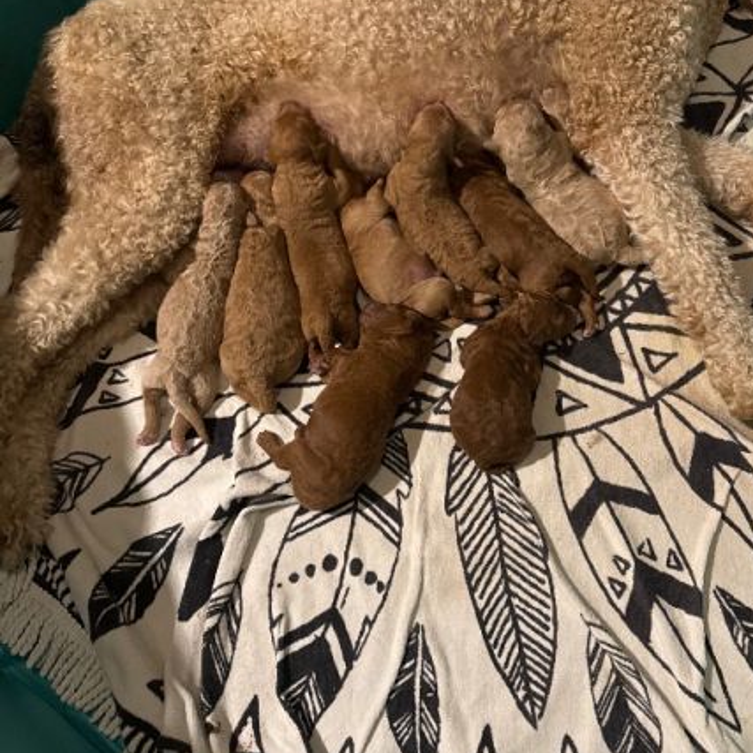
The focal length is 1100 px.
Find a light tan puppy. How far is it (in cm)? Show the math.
Location: (194, 323)
Edges: (173, 447), (230, 182)
Apparent size = √((230 - 173)² + (447 - 182)²) = 271 px
True size ≈ 22.0 cm
Depth = focal length × true size / apparent size = 1100 × 22.0 / 271 = 89.3 cm
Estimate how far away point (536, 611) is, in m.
0.812
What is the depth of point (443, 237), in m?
0.906
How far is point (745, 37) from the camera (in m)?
1.081
